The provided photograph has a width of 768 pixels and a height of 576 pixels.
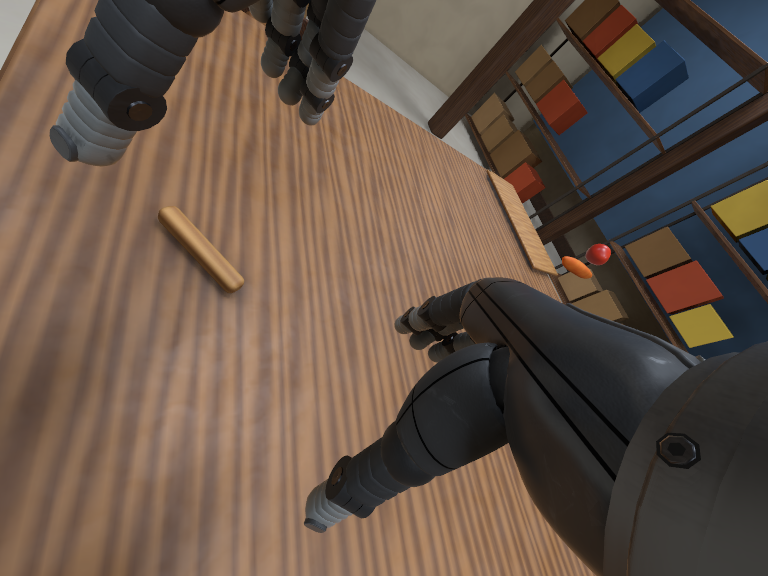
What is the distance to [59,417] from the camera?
0.250 m

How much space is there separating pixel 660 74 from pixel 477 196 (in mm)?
3247

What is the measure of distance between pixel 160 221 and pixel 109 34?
36.7 cm

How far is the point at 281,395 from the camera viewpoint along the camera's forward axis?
367 mm

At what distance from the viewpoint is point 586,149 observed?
440.6 cm

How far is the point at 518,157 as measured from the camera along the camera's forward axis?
3.803 m

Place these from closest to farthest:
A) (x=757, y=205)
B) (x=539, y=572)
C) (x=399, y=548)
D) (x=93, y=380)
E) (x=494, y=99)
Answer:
(x=93, y=380) < (x=399, y=548) < (x=539, y=572) < (x=757, y=205) < (x=494, y=99)

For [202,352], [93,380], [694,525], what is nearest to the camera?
[694,525]

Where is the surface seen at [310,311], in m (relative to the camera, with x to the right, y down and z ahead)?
(-0.110, 0.035, 0.447)

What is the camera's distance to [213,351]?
343 millimetres

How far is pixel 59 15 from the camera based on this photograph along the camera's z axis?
41.2 centimetres

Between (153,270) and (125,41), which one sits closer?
(125,41)

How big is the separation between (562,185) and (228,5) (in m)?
6.041

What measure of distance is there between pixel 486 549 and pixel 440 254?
22.51 inches

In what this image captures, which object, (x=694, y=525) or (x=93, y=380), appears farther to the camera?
(x=93, y=380)

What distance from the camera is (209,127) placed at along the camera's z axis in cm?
48.6

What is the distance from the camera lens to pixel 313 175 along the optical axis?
59.3 cm

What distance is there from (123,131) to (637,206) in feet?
16.972

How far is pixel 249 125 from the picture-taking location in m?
0.545

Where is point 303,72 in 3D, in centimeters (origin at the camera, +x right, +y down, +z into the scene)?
(-4.0, -10.6, 14.7)

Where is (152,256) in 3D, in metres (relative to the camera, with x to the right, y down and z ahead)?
(-0.270, -0.037, 0.348)

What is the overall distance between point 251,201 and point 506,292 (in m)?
0.472

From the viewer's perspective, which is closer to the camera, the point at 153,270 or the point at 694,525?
the point at 694,525
